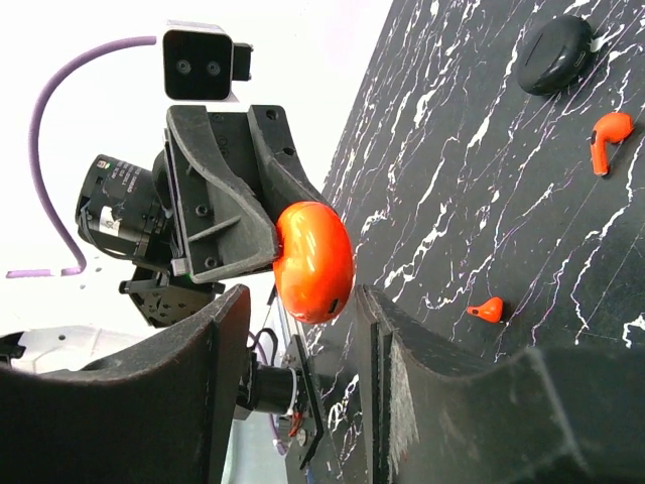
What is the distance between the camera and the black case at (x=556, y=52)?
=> In camera coordinates, the black case at (x=556, y=52) has a depth of 246 mm.
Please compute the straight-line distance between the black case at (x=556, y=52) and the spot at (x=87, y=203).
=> Measured in 3D, the distance from the black case at (x=556, y=52) to the spot at (x=87, y=203) is 325 mm.
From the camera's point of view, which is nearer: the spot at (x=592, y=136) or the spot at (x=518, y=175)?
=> Comparing how far the spot at (x=592, y=136) and the spot at (x=518, y=175) are from the camera, the nearer is the spot at (x=592, y=136).
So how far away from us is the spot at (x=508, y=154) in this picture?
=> The camera sees the spot at (x=508, y=154) at a depth of 291 mm.
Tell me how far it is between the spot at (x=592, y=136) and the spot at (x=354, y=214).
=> The distance of the spot at (x=592, y=136) from the spot at (x=354, y=214) is about 346 mm.
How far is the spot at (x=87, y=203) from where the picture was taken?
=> From where the picture was taken, the spot at (x=87, y=203) is about 273 mm away.
